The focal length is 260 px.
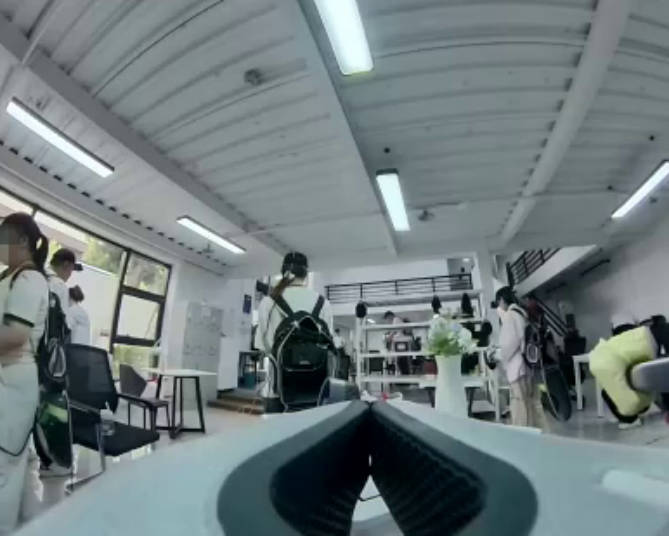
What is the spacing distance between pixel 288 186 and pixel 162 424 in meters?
3.28

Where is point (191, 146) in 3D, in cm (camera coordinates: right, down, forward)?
(-147.2, -121.6, 239.3)

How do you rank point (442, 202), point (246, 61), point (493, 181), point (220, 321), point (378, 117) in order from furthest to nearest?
point (220, 321) > point (442, 202) > point (493, 181) > point (378, 117) > point (246, 61)

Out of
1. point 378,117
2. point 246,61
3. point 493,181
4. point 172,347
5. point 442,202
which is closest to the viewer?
point 246,61

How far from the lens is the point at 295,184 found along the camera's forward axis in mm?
3018

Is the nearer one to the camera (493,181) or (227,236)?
(493,181)

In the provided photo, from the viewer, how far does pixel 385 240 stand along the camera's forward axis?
4.32 m

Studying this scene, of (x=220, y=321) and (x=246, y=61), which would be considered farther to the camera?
(x=220, y=321)

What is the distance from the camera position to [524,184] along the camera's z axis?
2.65 meters

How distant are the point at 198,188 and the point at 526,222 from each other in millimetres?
4690

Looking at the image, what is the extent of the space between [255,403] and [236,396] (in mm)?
505

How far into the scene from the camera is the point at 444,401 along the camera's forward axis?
24.86 inches

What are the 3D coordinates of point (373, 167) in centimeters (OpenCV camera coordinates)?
(40.5, -109.3, 269.1)

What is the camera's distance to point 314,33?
49.01 inches

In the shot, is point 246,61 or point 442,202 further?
point 442,202

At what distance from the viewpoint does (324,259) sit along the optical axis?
5007mm

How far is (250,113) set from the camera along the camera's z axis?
205.3cm

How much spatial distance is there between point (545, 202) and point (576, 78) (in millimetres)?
2016

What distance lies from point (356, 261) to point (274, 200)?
79.79 inches

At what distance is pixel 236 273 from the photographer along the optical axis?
17.359ft

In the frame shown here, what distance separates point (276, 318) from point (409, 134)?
1.99 metres

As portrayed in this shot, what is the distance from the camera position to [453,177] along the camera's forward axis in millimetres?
2724

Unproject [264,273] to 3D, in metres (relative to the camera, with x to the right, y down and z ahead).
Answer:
(-1.397, 0.101, 5.165)
